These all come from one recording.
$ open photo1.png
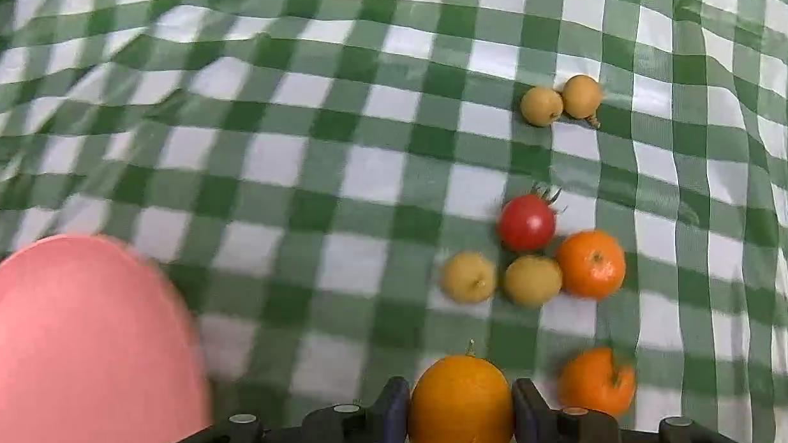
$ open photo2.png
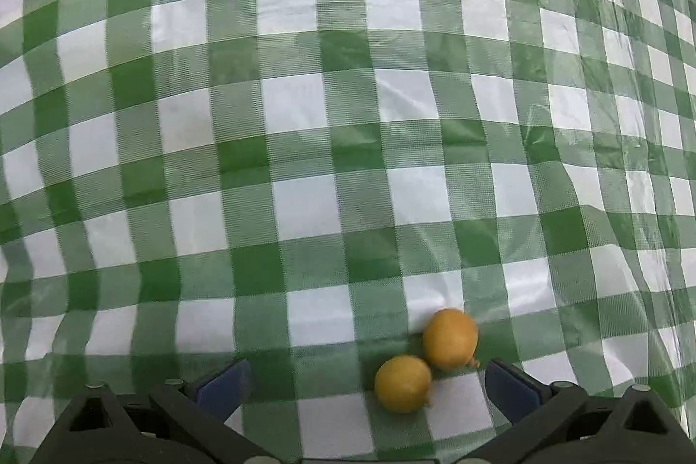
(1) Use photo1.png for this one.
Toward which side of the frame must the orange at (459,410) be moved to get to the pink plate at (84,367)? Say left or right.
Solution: left
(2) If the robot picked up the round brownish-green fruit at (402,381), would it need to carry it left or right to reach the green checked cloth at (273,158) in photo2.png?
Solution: left
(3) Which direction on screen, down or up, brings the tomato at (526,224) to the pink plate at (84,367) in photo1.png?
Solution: down
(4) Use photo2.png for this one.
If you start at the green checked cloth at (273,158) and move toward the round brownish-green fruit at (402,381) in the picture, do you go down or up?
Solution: down
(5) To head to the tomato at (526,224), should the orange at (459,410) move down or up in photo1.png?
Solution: up
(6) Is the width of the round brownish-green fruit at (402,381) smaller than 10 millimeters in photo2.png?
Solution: no
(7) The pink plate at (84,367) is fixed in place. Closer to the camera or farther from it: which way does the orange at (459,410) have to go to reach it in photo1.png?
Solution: farther
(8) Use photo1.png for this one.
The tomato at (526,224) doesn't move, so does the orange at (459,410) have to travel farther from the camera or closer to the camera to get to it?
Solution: farther
